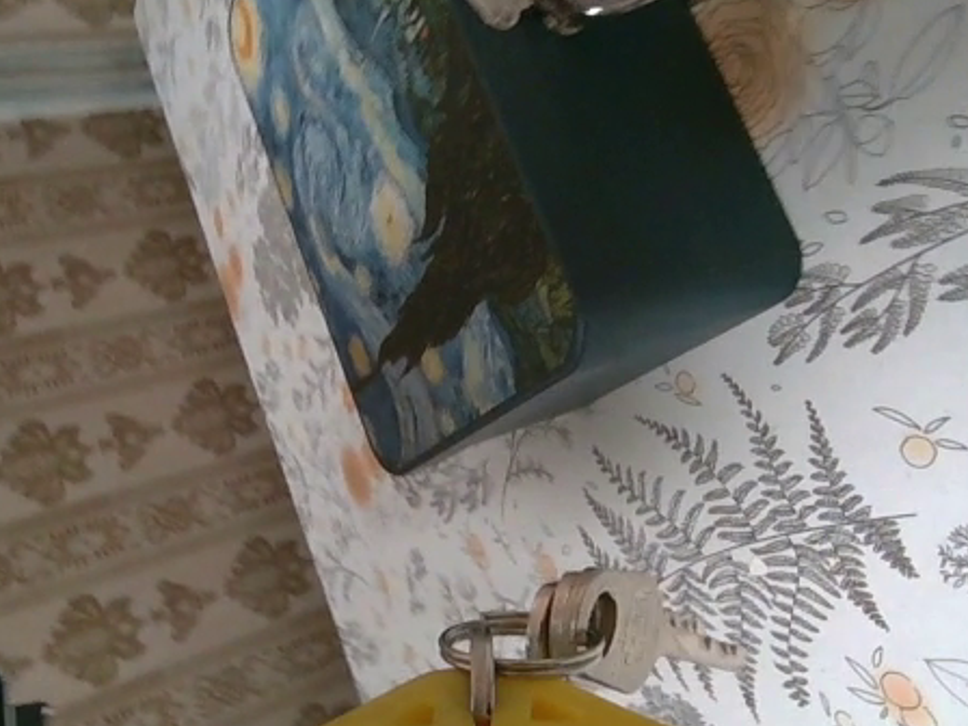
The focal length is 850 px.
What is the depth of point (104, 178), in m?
0.74
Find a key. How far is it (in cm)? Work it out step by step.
Position in the image: (616, 608)
Opposite edges: (638, 573), (638, 688)
Span in pixels = 688 - 573 = 115 px
Actual span ≈ 1.3 cm
Depth = focal length × actual span / span in pixels = 850 × 1.3 / 115 = 9.6 cm
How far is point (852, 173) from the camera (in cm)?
19.2
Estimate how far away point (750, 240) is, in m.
0.20
